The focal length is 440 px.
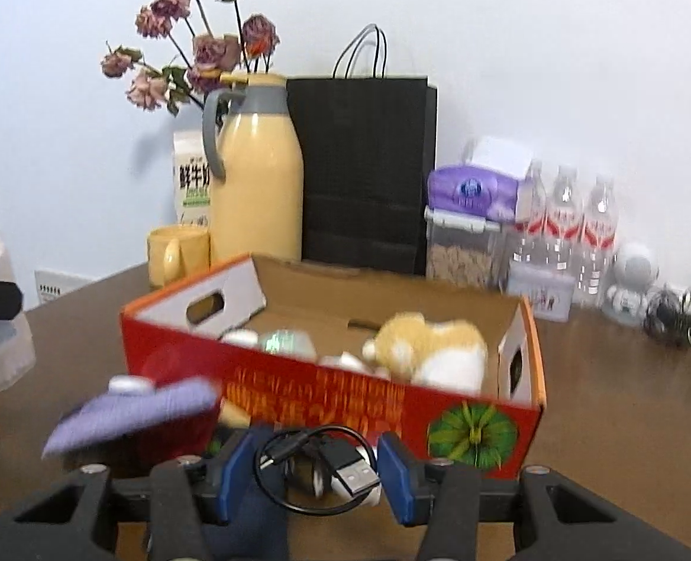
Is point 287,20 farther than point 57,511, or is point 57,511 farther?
point 287,20

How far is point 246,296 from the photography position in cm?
51.3

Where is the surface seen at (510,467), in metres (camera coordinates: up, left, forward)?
(-0.119, -0.110, 0.256)

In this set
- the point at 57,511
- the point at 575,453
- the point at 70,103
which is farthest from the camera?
the point at 70,103

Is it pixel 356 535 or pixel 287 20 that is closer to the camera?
pixel 356 535

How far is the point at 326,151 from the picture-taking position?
692mm

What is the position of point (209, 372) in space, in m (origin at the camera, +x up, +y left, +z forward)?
(-0.067, 0.101, 0.313)

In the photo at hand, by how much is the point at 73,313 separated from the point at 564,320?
2.269 feet

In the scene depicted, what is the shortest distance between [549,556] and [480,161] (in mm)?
647

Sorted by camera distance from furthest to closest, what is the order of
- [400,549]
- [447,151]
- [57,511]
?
[447,151], [400,549], [57,511]

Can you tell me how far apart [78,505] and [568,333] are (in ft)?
1.994

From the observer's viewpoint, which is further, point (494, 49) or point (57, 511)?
point (494, 49)

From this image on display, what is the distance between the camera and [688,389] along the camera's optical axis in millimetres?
413

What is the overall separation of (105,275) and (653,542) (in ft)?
4.120

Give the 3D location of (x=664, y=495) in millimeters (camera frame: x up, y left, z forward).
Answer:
(-155, -255, 245)

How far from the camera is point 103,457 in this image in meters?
0.260

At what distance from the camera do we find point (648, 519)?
225 mm

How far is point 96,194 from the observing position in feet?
3.364

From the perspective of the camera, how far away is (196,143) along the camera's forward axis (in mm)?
703

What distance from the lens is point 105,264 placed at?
1077mm

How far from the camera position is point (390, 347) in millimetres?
386

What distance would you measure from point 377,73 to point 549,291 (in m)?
0.467

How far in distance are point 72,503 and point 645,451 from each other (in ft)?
1.349
